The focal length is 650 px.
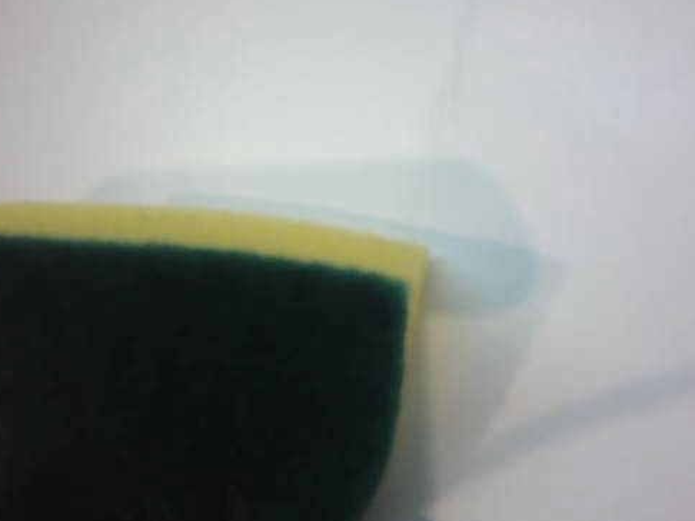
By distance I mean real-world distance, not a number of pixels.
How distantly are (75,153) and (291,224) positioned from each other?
52 mm

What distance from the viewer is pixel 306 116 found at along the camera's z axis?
0.11 m

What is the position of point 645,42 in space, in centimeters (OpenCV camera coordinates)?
(4.2, -3.1, 9.4)

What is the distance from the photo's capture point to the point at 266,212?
11.2cm

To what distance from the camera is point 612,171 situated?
0.306 ft

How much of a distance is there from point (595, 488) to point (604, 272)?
0.03 m

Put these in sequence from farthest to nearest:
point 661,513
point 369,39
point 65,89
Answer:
1. point 65,89
2. point 369,39
3. point 661,513

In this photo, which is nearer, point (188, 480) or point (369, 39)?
point (188, 480)

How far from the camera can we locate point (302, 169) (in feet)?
0.36

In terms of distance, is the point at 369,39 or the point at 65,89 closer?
the point at 369,39

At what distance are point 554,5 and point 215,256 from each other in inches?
2.49

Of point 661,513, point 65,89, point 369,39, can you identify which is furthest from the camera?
point 65,89

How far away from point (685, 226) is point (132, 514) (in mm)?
84

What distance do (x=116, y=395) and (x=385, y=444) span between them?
3.8 cm

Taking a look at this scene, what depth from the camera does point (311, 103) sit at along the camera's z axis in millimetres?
112

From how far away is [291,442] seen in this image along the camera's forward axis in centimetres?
8.6

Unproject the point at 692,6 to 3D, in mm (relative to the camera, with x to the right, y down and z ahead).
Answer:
(48, -35, 92)

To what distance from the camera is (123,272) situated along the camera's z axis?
0.289ft

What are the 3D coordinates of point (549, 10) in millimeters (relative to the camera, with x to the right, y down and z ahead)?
(31, -38, 99)

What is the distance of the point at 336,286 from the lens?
3.28 inches

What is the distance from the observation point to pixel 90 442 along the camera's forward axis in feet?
0.29

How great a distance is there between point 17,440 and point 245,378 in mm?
36

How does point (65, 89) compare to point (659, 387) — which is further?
point (65, 89)
